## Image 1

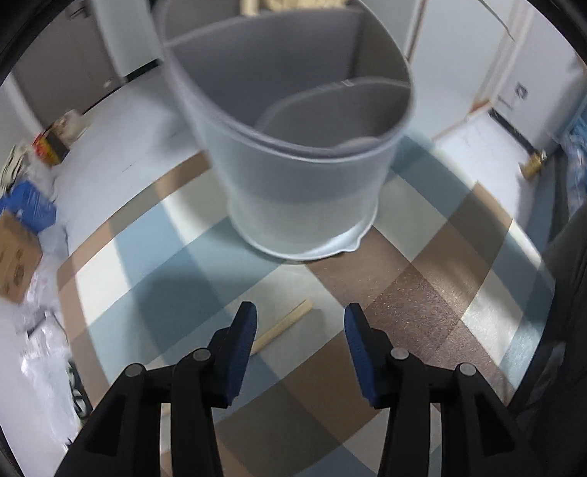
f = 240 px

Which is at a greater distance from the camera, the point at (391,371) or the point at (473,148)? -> The point at (473,148) is the farther one.
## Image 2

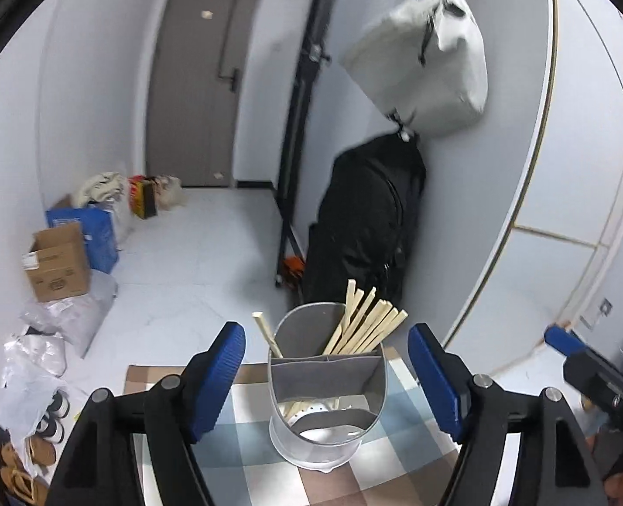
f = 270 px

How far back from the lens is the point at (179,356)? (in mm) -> Maybe 778 millimeters.
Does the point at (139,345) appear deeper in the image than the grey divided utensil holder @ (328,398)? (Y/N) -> Y
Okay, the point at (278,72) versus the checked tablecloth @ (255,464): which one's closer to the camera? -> The checked tablecloth @ (255,464) is in front.
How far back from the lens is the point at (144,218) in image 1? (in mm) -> It's roughly 164 millimeters from the lens.
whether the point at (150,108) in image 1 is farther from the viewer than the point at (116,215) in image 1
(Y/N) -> Y
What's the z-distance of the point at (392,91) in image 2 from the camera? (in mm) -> Around 334 millimeters.
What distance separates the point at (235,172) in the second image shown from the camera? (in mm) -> 2268 millimeters from the camera.
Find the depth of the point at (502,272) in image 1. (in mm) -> 139 millimeters or so.
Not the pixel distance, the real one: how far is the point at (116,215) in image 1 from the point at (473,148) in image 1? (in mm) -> That's roughly 1301 millimeters.
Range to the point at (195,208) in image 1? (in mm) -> The depth is 166 millimeters.
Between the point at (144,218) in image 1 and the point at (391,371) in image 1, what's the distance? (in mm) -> Around 191 millimeters, point to point.
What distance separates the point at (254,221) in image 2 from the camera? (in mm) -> Depth: 1782 millimeters.
